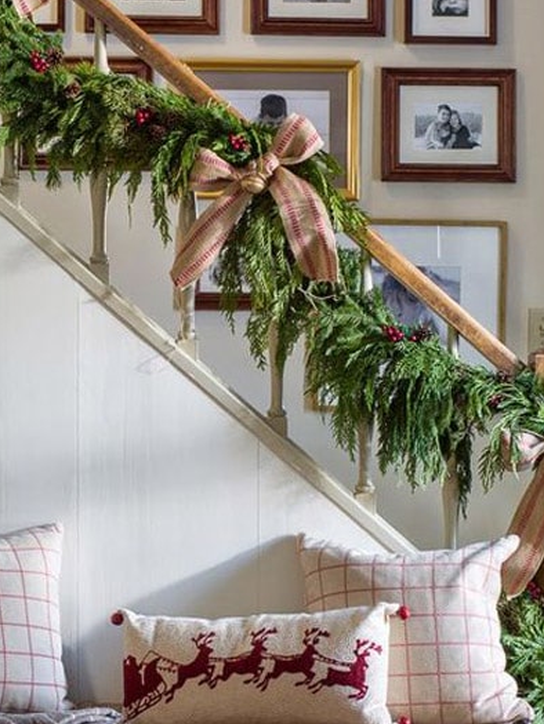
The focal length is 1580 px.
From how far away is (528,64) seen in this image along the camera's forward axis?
176 inches

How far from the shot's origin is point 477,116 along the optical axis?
14.6 feet

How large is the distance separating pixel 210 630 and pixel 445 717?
50 cm

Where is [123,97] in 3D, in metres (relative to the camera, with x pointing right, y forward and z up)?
(-0.32, 3.36, 0.57)

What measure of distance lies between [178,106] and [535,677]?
1.43 m

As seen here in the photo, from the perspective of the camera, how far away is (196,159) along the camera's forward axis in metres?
3.32

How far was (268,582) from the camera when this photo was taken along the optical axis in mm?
3443

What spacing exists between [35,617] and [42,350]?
0.58m

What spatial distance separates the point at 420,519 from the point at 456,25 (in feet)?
4.54

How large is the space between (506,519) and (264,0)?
1600 mm

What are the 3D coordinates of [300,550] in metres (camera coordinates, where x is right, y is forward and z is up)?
(0.06, 3.39, -0.40)

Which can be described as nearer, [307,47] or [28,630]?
[28,630]

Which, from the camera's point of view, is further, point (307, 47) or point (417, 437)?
point (307, 47)

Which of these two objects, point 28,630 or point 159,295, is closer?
point 28,630

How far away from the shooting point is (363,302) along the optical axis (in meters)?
3.44

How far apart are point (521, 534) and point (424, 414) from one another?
0.33 metres

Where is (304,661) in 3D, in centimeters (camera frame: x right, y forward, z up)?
(6, 315, -60)

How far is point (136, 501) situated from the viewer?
344 cm

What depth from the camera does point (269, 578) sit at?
344cm

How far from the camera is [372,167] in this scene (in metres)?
4.44

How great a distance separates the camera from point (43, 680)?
10.6 feet
